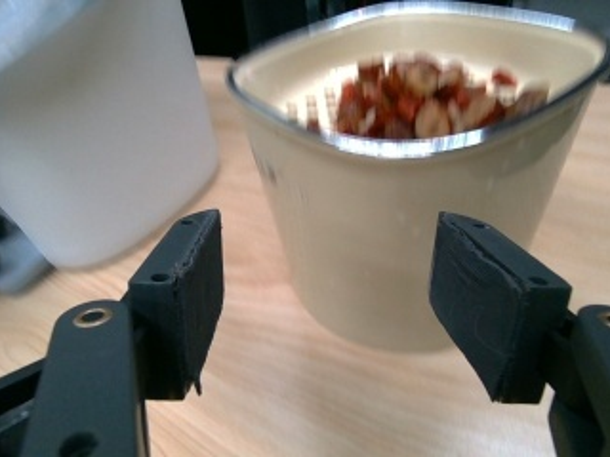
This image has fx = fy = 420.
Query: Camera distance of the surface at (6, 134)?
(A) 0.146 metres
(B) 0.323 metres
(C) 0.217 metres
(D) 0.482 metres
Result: (C) 0.217 metres
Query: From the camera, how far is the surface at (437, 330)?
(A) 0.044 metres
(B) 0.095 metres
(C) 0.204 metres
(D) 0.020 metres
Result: (C) 0.204 metres
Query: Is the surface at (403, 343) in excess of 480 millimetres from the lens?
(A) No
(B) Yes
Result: (A) No
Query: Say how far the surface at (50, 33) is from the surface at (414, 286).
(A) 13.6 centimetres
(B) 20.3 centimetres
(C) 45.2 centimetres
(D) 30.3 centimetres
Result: (B) 20.3 centimetres
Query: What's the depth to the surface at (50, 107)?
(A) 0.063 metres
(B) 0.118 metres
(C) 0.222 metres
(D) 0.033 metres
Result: (C) 0.222 metres
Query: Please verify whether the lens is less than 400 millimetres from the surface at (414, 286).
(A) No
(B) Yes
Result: (B) Yes
